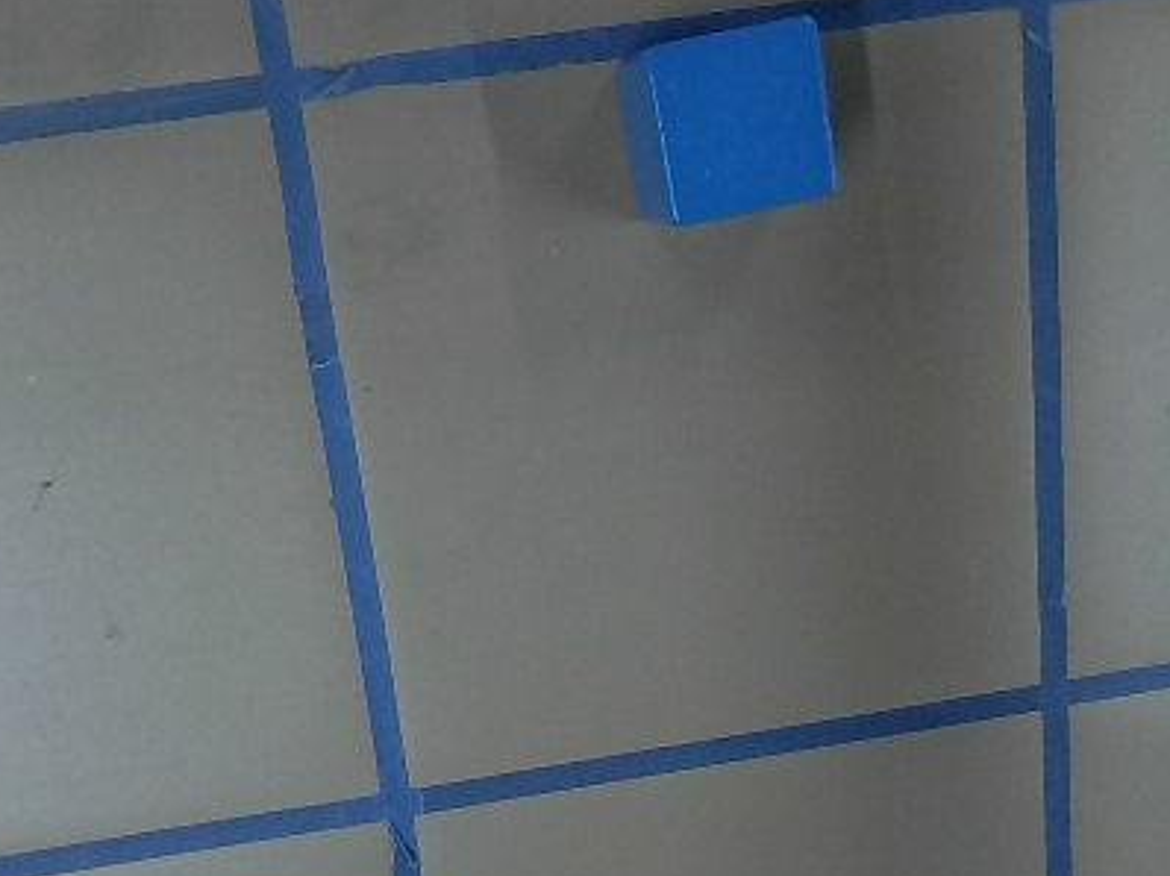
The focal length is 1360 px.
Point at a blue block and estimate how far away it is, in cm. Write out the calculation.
Position in the image: (724, 107)
Edges: (712, 33), (747, 212)
Size in the image = √((747 − 712)² + (212 − 33)²) = 182 px
Real size ≈ 5.0 cm
Distance = focal length × real size / size in the image = 1360 × 5.0 / 182 = 37.4 cm
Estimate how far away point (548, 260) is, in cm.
43.6
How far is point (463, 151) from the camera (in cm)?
42.5
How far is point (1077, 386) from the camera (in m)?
0.47
